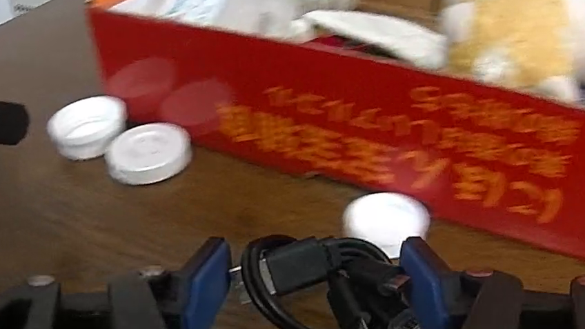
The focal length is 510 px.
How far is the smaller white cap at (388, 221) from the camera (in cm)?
20.9
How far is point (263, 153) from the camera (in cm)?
23.9
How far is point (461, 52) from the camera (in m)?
0.194
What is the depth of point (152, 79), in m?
0.248
